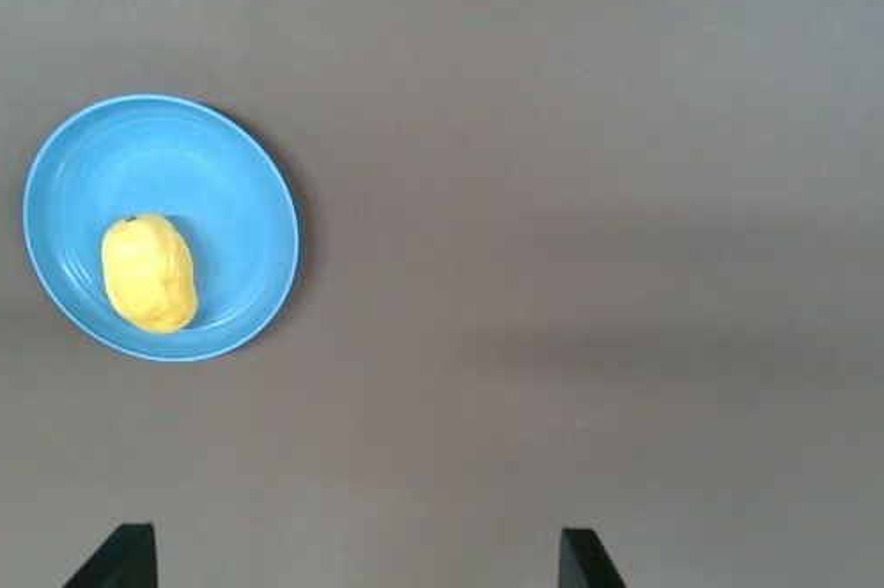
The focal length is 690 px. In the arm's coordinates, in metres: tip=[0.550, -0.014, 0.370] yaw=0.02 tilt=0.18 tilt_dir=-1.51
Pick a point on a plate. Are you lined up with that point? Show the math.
Plate: pixel (131, 156)
Spot straight below the gripper: (386, 227)
Error right in the picture ≈ -0.183 m
Error up in the picture ≈ 0.056 m
Picture right, in the arm's axes = (cos(yaw), sin(yaw)) = (cos(0.02), sin(0.02)) = (1.000, 0.020)
Picture up, in the arm's axes = (-sin(yaw), cos(yaw)) = (-0.020, 1.000)
Move = error right * picture right + error up * picture up = -0.183 * (1.000, 0.020) + 0.056 * (-0.020, 1.000) = (-0.184, 0.052) m
Goal = tip + move = (0.550, -0.014) + (-0.184, 0.052) = (0.366, 0.038) m
Length of the move = sqrt((-0.184)^2 + 0.052^2) = 0.191 m
Lined up (within 0.02 m)? 0.191 >= 0.02, so no
